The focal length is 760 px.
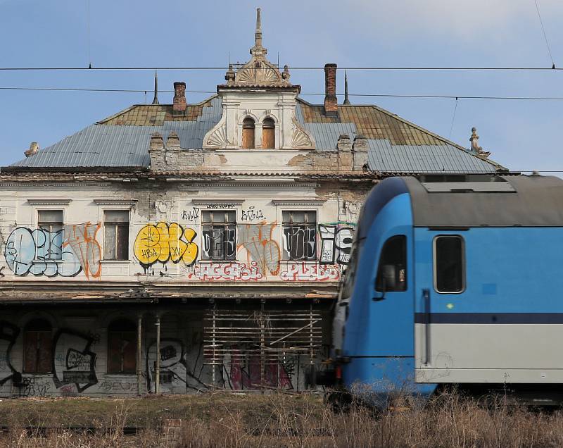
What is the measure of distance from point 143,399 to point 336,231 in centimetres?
830

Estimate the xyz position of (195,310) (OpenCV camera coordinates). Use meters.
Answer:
(-2.57, 2.57, 22.62)

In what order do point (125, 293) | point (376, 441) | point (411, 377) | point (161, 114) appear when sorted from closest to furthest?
point (376, 441)
point (411, 377)
point (125, 293)
point (161, 114)

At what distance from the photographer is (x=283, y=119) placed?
955 inches

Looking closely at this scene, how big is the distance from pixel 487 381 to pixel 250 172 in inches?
577

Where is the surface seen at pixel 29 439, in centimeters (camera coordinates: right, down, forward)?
(-296, 252, 889)

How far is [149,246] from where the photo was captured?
77.7ft

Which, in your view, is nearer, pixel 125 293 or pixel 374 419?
pixel 374 419

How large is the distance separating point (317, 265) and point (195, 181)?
4.64 meters

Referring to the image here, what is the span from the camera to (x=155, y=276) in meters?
23.5

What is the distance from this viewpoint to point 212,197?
23828 mm

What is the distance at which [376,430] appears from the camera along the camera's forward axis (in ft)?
27.2

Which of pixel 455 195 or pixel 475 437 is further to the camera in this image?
pixel 455 195

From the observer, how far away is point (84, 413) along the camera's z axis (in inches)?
584

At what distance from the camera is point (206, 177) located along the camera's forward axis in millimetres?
23688

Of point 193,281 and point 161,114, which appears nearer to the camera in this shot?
point 193,281

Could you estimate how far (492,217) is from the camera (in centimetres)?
1047

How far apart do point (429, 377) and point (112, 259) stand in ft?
50.9

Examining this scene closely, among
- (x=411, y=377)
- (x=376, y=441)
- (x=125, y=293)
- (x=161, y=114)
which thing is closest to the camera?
(x=376, y=441)

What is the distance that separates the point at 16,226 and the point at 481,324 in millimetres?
17678

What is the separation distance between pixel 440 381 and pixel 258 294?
42.2 feet

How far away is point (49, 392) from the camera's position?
75.7ft

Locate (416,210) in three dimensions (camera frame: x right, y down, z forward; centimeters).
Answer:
(185, -19, 1043)
